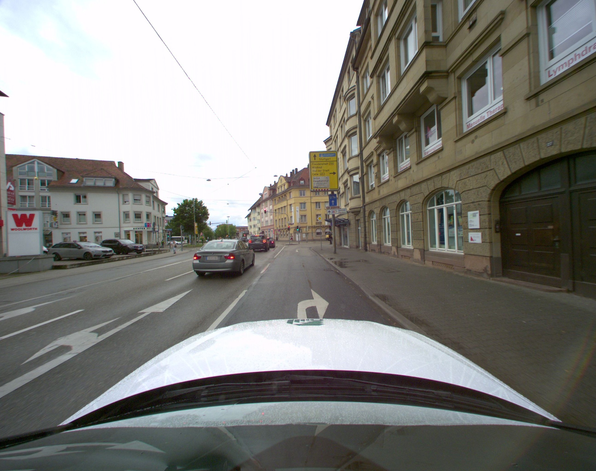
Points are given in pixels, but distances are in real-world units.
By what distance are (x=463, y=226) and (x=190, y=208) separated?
176 ft

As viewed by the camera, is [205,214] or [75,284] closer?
[75,284]

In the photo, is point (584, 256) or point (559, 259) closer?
point (584, 256)

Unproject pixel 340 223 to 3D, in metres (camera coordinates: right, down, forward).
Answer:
(3.92, -1.10, 22.64)

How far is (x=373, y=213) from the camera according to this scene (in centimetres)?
1565

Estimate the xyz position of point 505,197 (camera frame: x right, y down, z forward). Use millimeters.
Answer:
(5414, -950, 5935)

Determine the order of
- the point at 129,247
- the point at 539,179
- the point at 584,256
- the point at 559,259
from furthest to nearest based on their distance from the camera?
the point at 129,247, the point at 539,179, the point at 559,259, the point at 584,256

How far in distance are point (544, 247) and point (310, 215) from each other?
173 feet

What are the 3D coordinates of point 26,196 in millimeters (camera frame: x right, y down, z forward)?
(-46612, -6289, 37649)

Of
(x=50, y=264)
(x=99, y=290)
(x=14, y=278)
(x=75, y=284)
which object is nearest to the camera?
(x=99, y=290)

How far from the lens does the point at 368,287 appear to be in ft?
20.7

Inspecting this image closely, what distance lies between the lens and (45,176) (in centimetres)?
3819

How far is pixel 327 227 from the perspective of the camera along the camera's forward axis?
57.7 metres

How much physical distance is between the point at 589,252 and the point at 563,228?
0.63 meters

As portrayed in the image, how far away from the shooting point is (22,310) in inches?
201

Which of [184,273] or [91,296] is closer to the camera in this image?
[91,296]

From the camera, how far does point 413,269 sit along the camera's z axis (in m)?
8.61

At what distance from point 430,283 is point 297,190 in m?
52.6

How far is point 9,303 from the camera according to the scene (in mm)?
5852

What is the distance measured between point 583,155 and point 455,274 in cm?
398

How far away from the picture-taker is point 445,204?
322 inches

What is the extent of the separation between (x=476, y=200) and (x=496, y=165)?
1.06m

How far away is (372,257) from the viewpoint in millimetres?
13341
